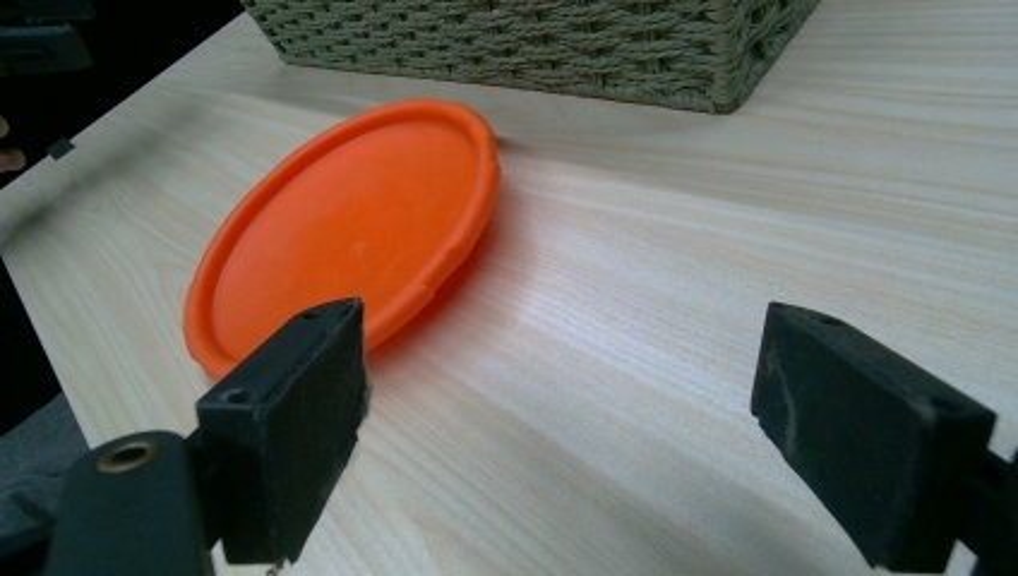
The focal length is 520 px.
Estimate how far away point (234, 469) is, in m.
0.063
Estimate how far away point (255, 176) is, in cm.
32.2
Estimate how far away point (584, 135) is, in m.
0.226
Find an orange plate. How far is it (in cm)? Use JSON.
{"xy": [358, 224], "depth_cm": 23.6}
